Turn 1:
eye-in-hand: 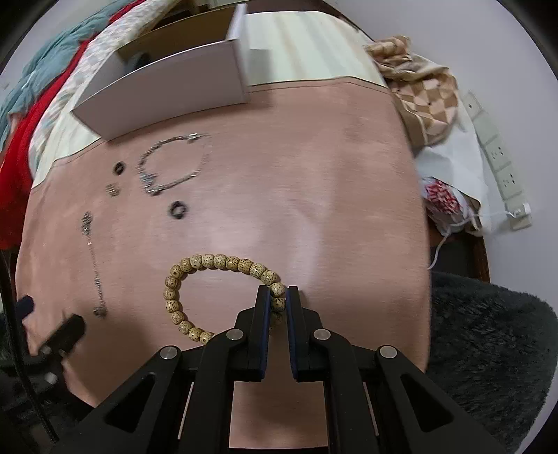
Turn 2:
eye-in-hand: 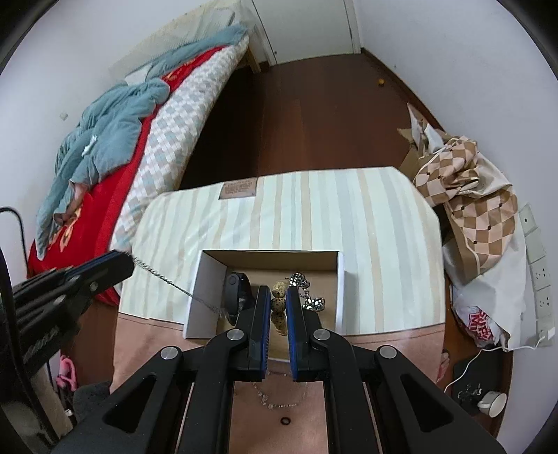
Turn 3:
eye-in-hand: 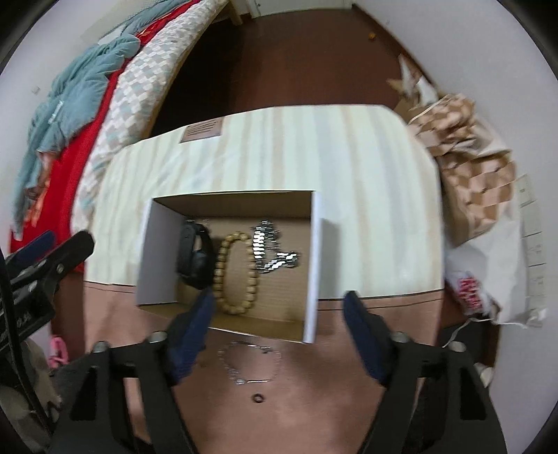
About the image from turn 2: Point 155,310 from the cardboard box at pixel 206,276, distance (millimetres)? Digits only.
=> 164
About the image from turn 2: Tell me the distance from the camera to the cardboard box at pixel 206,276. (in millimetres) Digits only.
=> 279
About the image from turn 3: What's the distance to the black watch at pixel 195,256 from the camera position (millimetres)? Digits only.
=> 210
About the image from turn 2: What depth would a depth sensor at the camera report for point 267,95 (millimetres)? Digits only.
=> 1383
